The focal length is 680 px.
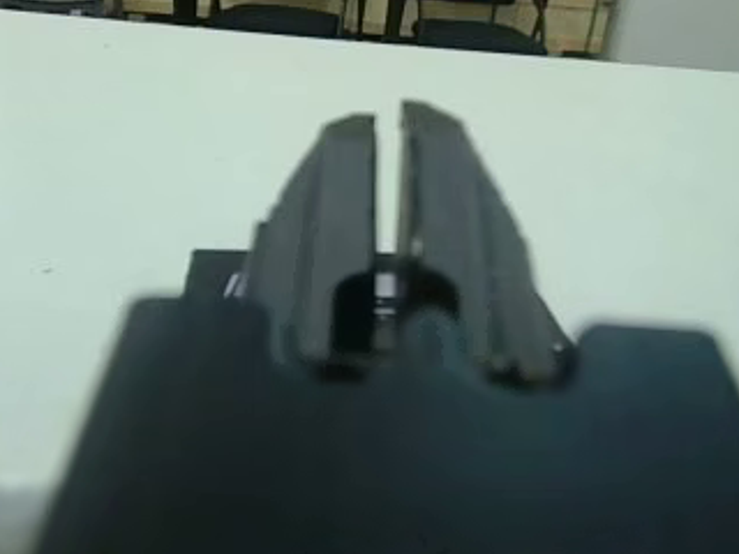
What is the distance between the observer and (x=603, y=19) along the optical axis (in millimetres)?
2537

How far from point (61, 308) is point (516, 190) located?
8.85 inches

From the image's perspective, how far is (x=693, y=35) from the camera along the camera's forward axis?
2331mm

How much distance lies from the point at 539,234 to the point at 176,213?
163 millimetres

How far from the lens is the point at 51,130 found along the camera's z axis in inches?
14.48

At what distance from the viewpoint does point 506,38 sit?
234.7cm

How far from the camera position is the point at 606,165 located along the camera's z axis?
0.400 meters

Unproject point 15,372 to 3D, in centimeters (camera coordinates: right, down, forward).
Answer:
(-10.1, 2.7, 20.1)

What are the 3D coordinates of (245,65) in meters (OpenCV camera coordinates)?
(-0.098, -0.167, 0.524)

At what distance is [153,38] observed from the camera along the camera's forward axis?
0.584 metres

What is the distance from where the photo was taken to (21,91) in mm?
421

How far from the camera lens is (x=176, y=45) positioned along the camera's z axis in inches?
22.19

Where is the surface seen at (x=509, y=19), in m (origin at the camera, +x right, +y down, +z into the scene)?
(0.541, -0.994, 2.526)

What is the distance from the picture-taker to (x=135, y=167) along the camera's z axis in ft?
1.093
